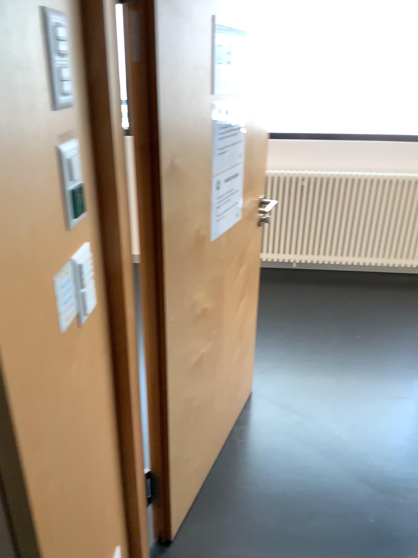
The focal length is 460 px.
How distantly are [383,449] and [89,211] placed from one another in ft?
5.86

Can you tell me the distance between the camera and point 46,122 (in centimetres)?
73

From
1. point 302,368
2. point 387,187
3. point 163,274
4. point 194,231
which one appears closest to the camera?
point 163,274

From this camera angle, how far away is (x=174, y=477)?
162 centimetres

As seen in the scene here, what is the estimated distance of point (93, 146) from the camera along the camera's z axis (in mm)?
950

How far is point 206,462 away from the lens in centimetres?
193

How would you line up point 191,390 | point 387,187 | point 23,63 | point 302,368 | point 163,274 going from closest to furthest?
1. point 23,63
2. point 163,274
3. point 191,390
4. point 302,368
5. point 387,187

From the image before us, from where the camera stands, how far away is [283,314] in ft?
10.5

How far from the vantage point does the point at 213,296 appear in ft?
5.45

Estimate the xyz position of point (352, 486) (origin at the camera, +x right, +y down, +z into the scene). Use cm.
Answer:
(59, 87, 190)

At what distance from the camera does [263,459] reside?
2020 mm

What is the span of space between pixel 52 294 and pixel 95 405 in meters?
0.37

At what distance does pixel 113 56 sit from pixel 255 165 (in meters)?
0.95

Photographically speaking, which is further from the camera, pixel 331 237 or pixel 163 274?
pixel 331 237

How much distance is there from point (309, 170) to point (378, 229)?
0.73m

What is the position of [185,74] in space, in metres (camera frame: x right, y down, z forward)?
(-0.06, -0.51, 1.18)

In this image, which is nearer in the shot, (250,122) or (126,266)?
(126,266)

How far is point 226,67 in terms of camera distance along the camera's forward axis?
55.4 inches

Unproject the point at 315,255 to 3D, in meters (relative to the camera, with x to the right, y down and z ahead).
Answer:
(0.88, -0.15, 3.80)

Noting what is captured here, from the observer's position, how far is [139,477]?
1386 millimetres

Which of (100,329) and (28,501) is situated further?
(100,329)

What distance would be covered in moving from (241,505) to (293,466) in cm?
31

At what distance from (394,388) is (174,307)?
1.64 metres
